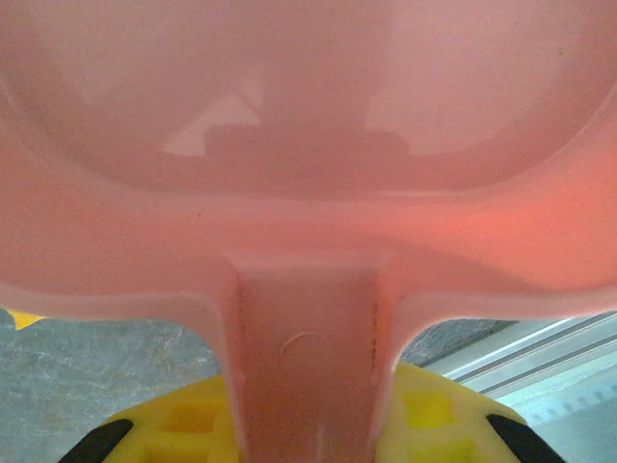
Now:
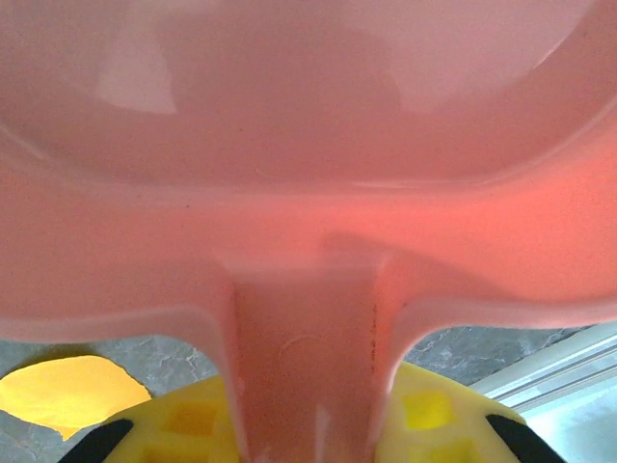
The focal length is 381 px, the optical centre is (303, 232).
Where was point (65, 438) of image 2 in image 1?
[18, 328]
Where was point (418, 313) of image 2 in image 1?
moved
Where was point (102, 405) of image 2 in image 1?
hidden
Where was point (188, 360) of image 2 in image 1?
hidden
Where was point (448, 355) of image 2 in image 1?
hidden
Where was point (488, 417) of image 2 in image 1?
on the gripper
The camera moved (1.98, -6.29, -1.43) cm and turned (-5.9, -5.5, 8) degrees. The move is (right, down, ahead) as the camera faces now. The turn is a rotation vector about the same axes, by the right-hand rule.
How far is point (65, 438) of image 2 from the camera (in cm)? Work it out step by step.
In image 1: (18, 328)
Lens distortion: small
With the camera's turn undone = (18, 328) rotated by (5.9, 5.5, -8) degrees = (89, 316)
Shift in y = 316 - 438 = -122 px
Pixels from centre = 316 - 232 = 84 px
Depth = (focal length × move down - pixels from centre × move ahead) / shift = (381 × (-6.29) - 84 × (-1.43)) / (-122) = (-2396.49 - (-120.12)) / (-122) = -2276.37 / (-122) = 18.7 cm
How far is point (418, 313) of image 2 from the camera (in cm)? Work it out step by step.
In image 1: it moved, so can't triangulate
Depth ≈ 5.7 cm
